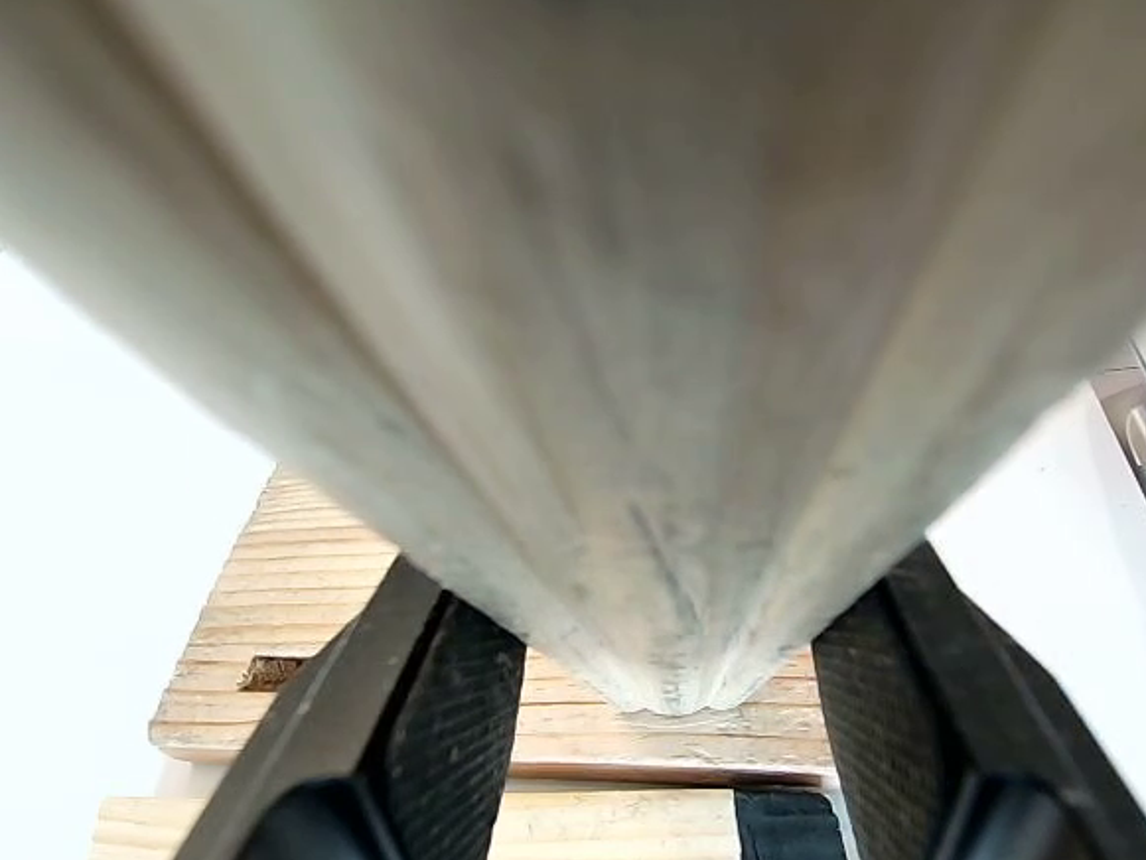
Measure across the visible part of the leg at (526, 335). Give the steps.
Physical size ~ 7.7 cm
Edge pixels: (115, 335), (1129, 335)
Size in pixels = 1129 - 115 = 1014 px
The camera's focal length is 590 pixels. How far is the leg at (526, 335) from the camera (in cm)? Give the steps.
Distance from the camera = focal length * physical size / size in pixels = 590 * 7.7 / 1014 = 4.5 cm
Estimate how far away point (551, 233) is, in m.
0.037
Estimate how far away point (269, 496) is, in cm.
24.0
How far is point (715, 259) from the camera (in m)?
0.038
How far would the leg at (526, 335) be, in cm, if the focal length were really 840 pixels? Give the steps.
Distance from the camera = focal length * physical size / size in pixels = 840 * 7.7 / 1014 = 6.4 cm
